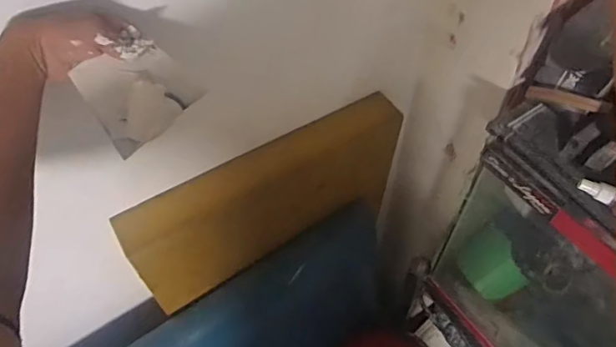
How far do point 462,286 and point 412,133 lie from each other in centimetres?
35.2

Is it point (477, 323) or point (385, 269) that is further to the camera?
point (385, 269)

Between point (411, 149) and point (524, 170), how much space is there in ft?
1.595

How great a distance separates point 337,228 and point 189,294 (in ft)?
1.094

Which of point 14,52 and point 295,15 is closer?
point 14,52

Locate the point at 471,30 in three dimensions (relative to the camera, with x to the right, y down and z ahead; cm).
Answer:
(25.2, -22.1, 73.1)

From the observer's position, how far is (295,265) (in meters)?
0.980

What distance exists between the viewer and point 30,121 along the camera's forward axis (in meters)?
0.450

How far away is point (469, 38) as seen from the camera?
0.743m

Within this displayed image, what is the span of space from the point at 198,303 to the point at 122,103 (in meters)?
0.542

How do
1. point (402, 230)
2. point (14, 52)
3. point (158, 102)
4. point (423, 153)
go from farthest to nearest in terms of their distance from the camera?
1. point (402, 230)
2. point (423, 153)
3. point (158, 102)
4. point (14, 52)

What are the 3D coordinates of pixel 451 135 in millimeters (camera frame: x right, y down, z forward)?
(287, -76, 950)

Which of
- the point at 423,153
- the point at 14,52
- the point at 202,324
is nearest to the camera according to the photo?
the point at 14,52

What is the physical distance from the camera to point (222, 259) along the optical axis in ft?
2.826

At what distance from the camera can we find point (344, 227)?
3.393ft

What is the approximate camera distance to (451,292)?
1.035 m

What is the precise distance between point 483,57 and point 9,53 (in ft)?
2.065

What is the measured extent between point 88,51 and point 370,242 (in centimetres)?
85.6

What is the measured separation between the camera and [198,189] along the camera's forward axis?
0.725 metres

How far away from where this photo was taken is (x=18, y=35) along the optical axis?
1.420 feet

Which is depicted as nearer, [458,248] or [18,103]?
[18,103]

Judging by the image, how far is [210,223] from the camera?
75.4 cm

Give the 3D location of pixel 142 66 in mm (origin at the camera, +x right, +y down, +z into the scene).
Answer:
(-175, -113, 500)
